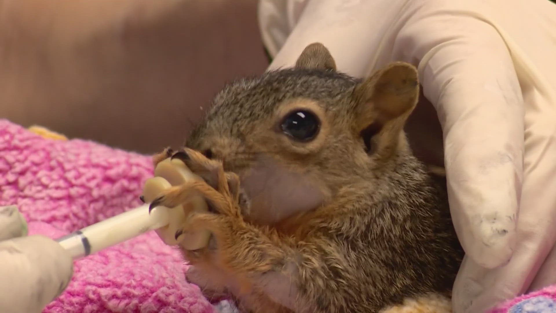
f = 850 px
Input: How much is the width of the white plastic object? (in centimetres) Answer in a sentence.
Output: I'd put it at 1.6 cm.
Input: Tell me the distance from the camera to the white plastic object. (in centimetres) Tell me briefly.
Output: About 20.0 cm.
